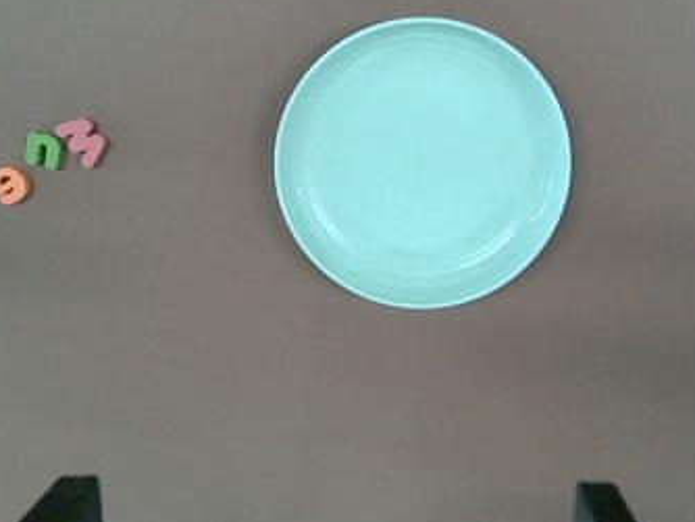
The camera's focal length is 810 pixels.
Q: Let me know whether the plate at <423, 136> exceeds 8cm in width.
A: yes
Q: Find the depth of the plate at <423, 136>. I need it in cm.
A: 55.3cm
